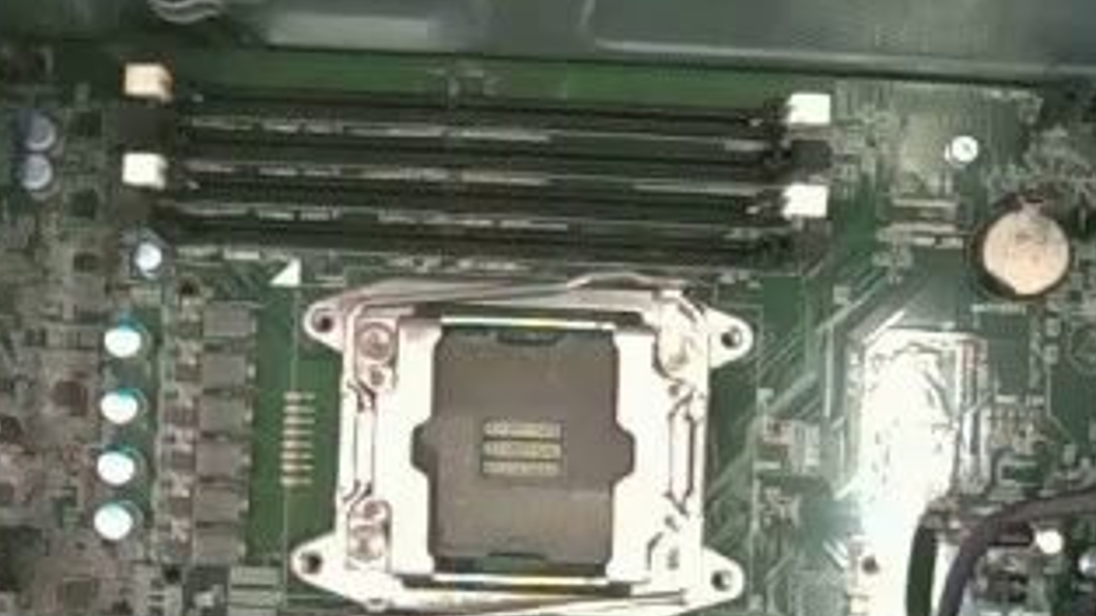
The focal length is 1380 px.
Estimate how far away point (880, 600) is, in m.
0.320
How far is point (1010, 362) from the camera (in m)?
0.322
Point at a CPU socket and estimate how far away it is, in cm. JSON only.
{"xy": [519, 425], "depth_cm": 32.0}
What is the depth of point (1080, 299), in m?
0.322
